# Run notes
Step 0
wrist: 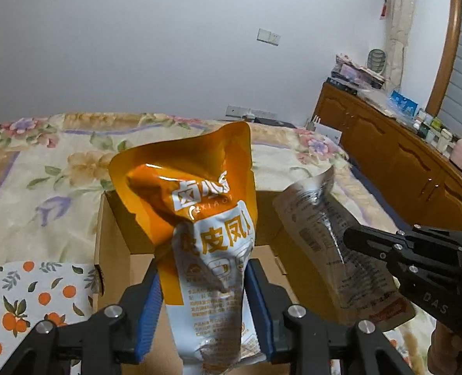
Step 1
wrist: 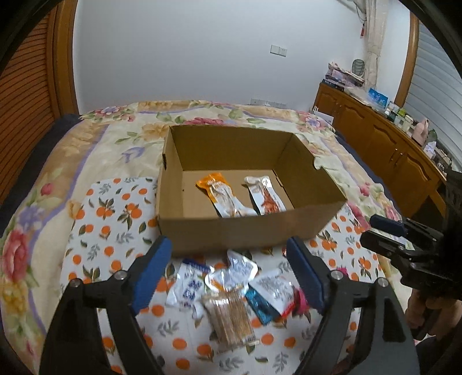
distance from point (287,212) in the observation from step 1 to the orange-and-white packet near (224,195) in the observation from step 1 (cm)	17
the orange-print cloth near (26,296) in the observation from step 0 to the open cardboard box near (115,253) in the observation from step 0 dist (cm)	17
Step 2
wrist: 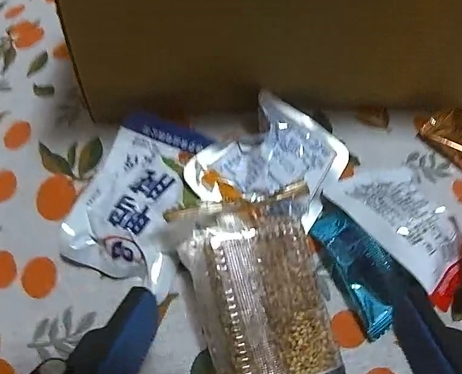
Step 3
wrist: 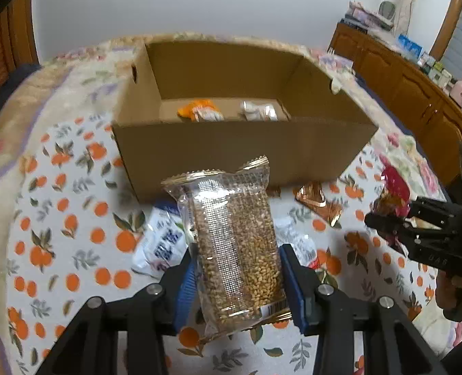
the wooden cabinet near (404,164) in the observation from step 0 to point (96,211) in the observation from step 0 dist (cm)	151
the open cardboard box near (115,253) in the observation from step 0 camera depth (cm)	26
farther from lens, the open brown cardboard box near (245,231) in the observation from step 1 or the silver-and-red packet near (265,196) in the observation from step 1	silver-and-red packet
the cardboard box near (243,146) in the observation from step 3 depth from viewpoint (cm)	20
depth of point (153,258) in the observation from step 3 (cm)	19
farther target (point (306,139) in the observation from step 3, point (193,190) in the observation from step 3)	point (306,139) in the observation from step 3
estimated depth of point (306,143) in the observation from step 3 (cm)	22
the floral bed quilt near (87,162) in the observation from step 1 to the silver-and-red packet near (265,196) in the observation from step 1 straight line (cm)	52
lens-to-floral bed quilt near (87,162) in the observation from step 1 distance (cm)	40
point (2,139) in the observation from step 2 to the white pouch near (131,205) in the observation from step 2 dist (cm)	11
